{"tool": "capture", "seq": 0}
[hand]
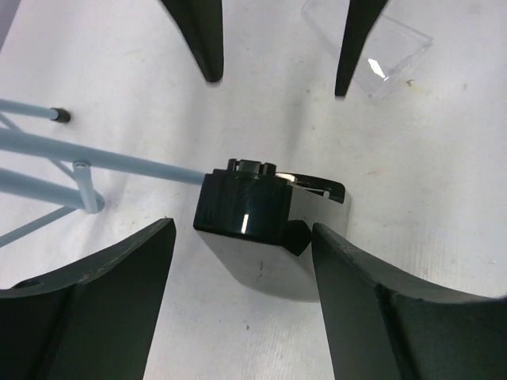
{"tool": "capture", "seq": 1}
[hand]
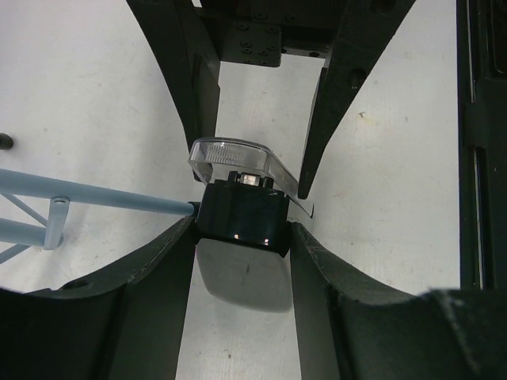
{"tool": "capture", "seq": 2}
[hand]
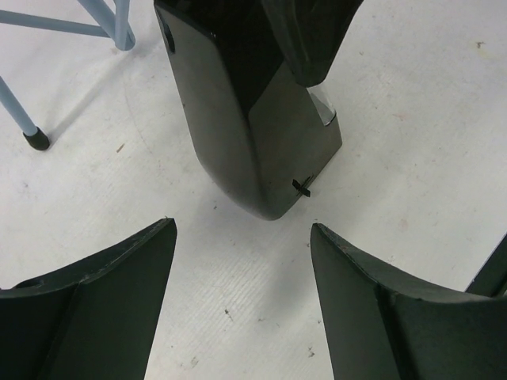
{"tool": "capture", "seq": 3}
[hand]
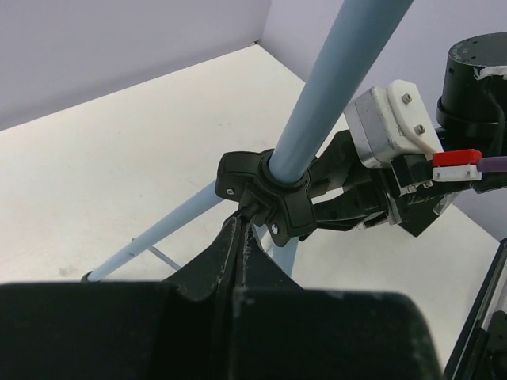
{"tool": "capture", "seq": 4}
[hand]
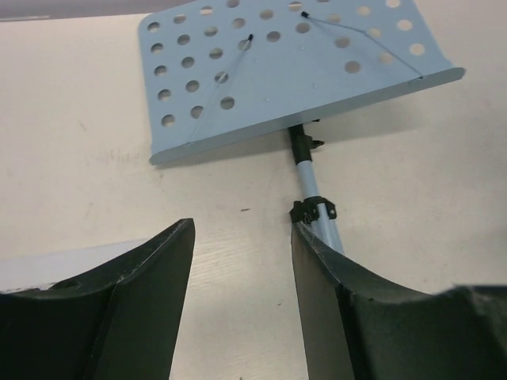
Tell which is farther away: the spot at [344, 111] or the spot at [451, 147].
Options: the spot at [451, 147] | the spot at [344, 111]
the spot at [451, 147]
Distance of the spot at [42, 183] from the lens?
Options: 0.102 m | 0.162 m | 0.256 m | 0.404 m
0.404 m
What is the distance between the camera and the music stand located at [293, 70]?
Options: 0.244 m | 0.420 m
0.420 m
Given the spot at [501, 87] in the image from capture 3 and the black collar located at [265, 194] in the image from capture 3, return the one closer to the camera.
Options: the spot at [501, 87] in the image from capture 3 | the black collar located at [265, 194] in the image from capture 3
the black collar located at [265, 194] in the image from capture 3
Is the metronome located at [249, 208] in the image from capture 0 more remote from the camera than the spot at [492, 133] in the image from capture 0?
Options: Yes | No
No
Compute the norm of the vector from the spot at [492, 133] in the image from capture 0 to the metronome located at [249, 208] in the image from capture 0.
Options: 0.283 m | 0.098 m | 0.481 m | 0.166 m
0.283 m
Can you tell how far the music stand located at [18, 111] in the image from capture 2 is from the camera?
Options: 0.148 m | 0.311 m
0.311 m
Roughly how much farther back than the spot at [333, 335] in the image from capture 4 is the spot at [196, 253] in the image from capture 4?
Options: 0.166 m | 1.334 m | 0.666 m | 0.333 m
0.333 m
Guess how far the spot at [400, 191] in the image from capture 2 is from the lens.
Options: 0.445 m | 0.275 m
0.275 m
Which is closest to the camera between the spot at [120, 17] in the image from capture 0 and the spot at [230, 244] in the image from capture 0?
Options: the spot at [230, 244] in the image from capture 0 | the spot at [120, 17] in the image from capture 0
the spot at [230, 244] in the image from capture 0
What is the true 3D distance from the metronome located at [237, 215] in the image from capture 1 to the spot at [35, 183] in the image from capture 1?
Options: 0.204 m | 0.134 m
0.134 m
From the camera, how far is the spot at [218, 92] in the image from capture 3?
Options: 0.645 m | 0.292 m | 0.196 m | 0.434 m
0.645 m
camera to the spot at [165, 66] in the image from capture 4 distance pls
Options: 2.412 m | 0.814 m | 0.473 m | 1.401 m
0.473 m
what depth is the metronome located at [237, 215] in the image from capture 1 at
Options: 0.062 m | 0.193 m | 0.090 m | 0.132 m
0.132 m
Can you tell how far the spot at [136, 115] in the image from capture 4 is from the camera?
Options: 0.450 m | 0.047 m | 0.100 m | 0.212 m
0.450 m
